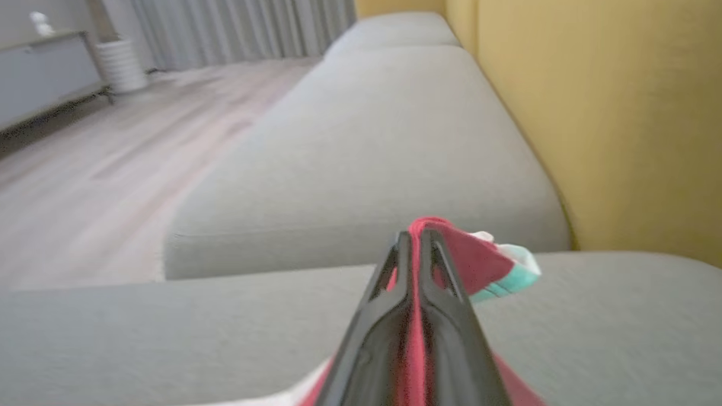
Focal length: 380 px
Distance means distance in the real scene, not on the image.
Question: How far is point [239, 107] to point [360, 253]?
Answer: 80.5 inches

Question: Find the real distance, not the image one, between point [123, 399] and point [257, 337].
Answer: About 3.5 inches, straight-line.

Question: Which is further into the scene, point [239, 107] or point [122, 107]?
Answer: Point [122, 107] is farther.

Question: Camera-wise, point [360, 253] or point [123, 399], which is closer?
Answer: It looks like point [123, 399] is nearer.

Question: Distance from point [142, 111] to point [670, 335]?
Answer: Just about 112.4 inches.

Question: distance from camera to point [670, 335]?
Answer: It's 9.0 inches away.

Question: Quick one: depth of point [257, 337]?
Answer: The depth is 11.3 inches.

